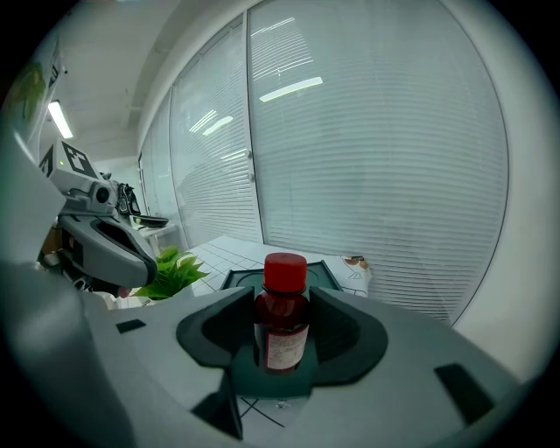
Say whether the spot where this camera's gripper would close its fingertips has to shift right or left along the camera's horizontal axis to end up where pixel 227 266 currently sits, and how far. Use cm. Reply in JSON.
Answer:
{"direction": "left", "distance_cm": 20.1}

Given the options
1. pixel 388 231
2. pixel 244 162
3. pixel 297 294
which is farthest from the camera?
pixel 244 162

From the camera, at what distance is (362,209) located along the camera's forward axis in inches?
16.35

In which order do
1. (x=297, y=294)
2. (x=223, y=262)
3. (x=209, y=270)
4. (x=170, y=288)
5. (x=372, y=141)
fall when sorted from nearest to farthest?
1. (x=297, y=294)
2. (x=170, y=288)
3. (x=372, y=141)
4. (x=209, y=270)
5. (x=223, y=262)

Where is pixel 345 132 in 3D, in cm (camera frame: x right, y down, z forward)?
(21.8, -30.5, 37.3)

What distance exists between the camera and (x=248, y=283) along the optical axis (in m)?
0.282

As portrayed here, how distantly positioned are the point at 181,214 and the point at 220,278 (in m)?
1.187

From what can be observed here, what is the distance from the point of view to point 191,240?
122.8 cm

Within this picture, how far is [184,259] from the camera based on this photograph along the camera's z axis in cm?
27.8

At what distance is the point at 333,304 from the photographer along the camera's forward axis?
7.3 cm

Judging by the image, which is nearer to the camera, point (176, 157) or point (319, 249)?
point (319, 249)

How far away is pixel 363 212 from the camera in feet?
1.366

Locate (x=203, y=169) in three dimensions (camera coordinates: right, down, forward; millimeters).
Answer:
(-536, -365, 800)

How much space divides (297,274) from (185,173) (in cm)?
128.9

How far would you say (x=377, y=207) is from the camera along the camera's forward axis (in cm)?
38.7

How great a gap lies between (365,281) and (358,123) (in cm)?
50.0

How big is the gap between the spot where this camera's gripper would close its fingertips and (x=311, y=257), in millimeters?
424

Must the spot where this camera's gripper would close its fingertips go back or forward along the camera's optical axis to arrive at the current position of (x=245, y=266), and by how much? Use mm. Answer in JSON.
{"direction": "forward", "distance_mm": 371}

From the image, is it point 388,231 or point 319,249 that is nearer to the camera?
point 388,231

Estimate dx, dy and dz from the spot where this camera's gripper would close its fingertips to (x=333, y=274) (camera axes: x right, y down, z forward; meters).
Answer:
(0.171, 0.109, 0.273)

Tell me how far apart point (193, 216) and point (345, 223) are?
45.99 inches

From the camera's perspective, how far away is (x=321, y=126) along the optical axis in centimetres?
40.5

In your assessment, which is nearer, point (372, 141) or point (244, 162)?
point (372, 141)

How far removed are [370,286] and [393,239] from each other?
222 millimetres

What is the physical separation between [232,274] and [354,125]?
59.0cm

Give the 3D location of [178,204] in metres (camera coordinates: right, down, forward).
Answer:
(-1.090, -0.189, 1.186)

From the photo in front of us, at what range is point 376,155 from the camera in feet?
1.132
